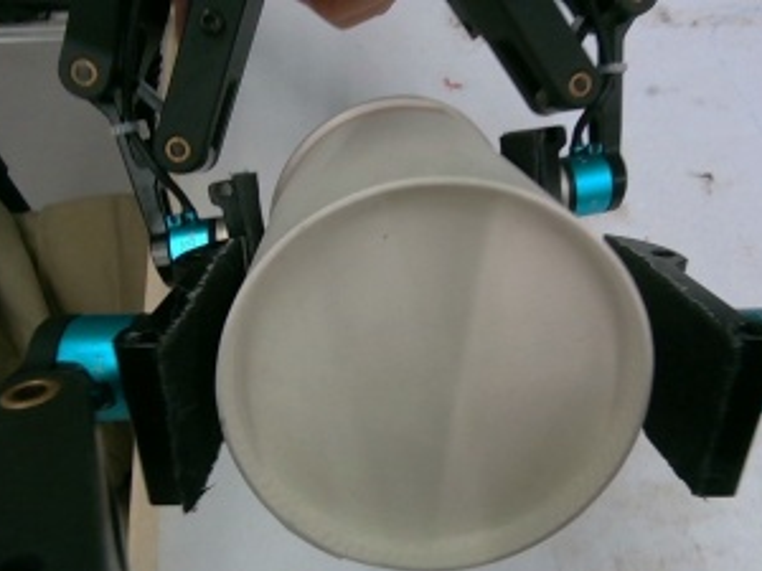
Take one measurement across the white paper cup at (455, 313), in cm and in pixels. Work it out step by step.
Actual size ≈ 5.8 cm
Opposite edges: (274, 510), (556, 204)
Apparent size = √((556 − 274)² + (510 − 204)²) = 416 px
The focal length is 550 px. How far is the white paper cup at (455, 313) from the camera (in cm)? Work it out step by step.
Depth = focal length × actual size / apparent size = 550 × 5.8 / 416 = 7.7 cm
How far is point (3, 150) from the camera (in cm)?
103.4
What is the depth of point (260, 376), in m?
0.077
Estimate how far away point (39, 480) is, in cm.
5.6
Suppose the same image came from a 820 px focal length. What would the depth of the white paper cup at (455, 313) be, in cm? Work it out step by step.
Depth = focal length × actual size / apparent size = 820 × 5.8 / 416 = 11.4 cm
